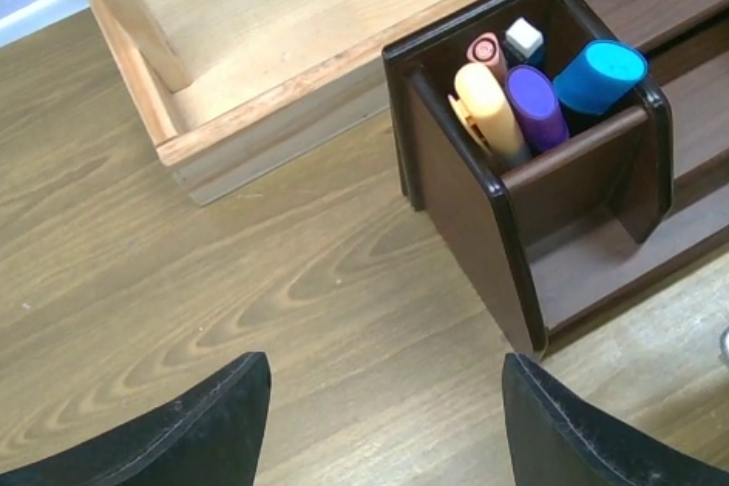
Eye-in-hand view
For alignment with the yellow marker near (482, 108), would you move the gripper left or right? right
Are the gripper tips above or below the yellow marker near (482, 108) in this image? below
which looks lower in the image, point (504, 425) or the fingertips point (504, 425)
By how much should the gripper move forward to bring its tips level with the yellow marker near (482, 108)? ~11.0cm
